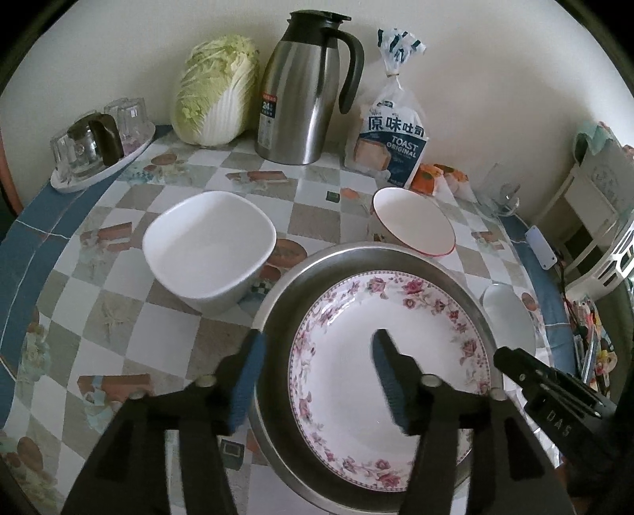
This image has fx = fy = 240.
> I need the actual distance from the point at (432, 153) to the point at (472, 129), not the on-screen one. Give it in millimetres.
118 mm
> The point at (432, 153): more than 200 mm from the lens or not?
yes
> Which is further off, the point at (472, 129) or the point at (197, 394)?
the point at (472, 129)
